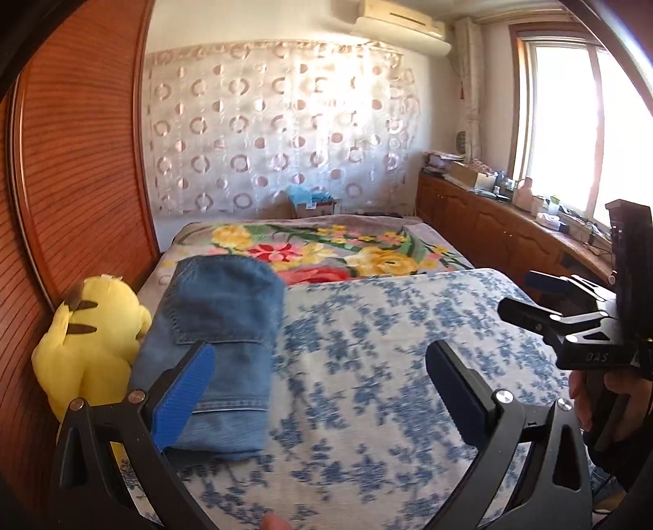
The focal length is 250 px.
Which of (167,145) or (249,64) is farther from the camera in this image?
(167,145)

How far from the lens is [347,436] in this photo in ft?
0.629

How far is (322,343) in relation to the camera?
0.955 ft

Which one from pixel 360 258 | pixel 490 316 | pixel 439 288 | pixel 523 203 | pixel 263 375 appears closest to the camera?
pixel 263 375

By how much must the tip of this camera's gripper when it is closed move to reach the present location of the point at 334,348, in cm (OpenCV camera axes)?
(1.7, 5.2, 15.3)

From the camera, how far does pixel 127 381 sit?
14.48 inches

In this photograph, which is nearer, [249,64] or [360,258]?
[360,258]

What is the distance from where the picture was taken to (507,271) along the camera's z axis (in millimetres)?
1215

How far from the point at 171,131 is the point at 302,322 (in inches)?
75.32

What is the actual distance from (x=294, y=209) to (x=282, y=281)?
1620 mm

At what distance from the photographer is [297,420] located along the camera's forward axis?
8.03 inches

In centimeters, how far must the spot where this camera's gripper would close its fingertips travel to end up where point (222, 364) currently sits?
12.6

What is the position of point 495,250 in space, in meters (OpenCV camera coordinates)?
(1.109, -0.148, 1.306)

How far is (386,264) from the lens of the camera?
1006 millimetres

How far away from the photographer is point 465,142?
1710 millimetres

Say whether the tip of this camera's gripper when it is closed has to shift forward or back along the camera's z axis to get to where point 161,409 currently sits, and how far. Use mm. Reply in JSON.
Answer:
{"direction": "back", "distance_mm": 70}

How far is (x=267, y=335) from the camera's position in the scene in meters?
0.247

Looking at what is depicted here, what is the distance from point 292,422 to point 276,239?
1.015 meters

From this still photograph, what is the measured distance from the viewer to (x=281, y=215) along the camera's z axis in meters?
1.984

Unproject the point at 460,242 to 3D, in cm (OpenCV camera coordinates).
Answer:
(102.9, -22.6, 163.7)

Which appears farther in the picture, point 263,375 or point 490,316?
point 490,316

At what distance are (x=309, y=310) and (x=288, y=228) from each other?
3.156 ft

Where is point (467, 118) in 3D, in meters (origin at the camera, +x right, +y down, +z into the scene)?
(1.235, -1.291, 1.537)

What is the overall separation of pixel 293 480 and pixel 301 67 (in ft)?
6.854

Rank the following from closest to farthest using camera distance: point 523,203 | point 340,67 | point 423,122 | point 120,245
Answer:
point 120,245
point 523,203
point 340,67
point 423,122

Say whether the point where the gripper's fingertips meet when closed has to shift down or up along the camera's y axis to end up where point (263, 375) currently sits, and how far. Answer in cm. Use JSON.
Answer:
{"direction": "down", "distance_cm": 5.7}

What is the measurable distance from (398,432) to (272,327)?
0.547 ft
